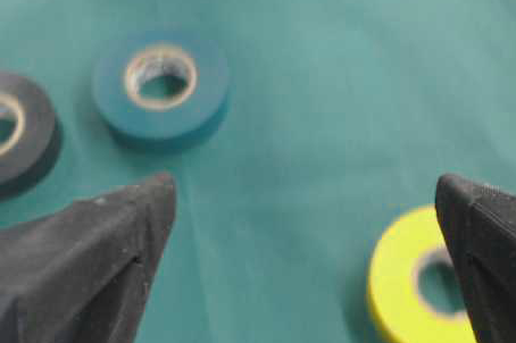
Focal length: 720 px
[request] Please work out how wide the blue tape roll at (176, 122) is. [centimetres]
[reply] Around 7.1 cm.
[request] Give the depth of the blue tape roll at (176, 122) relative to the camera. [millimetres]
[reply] Around 376 mm.
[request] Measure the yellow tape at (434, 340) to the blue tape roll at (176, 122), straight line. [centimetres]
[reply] Around 16.8 cm.
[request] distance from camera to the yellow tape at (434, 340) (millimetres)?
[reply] Around 326 mm.
